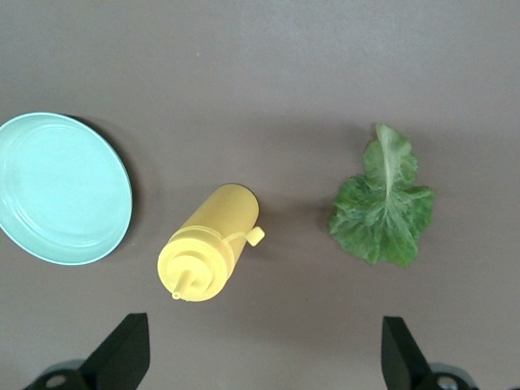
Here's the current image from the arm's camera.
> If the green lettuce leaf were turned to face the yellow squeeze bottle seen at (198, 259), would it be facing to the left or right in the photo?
Left
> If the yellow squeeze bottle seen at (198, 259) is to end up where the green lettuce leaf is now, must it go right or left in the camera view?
Right
